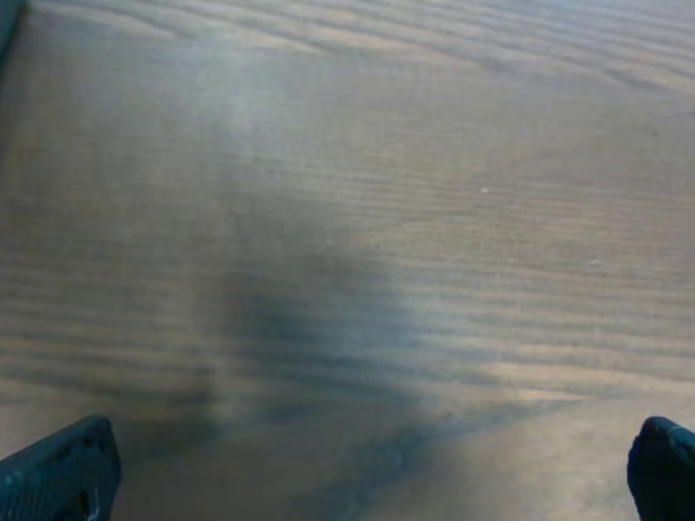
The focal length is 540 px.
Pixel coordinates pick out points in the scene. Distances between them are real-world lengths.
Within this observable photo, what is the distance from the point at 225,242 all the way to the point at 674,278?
19.7cm

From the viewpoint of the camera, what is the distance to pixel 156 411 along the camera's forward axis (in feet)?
0.577

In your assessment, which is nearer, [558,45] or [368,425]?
[368,425]

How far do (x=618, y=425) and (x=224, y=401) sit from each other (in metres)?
0.145

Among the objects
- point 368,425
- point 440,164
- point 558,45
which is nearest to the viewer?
point 368,425

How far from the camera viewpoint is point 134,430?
172 millimetres

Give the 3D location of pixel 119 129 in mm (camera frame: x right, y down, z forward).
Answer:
(-95, -55, 228)

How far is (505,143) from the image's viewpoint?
0.260 m

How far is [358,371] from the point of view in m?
0.193

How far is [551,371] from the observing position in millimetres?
205

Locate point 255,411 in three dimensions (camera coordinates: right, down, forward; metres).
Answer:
(-0.030, 0.050, 0.181)

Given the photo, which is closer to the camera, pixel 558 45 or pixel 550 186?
pixel 550 186

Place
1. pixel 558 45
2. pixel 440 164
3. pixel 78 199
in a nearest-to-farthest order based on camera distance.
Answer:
pixel 78 199 → pixel 440 164 → pixel 558 45

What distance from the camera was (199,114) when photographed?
0.239 meters

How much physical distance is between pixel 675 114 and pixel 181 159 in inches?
10.43

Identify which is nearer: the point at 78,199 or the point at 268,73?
the point at 78,199

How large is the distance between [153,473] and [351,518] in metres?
0.063

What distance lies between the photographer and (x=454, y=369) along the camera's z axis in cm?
19.9

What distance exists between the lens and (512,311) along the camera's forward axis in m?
0.215

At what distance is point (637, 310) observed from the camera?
225 mm

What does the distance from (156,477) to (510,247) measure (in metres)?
0.161

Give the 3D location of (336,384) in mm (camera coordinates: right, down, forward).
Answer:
(-4, 43, 189)

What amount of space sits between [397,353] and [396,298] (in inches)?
0.87
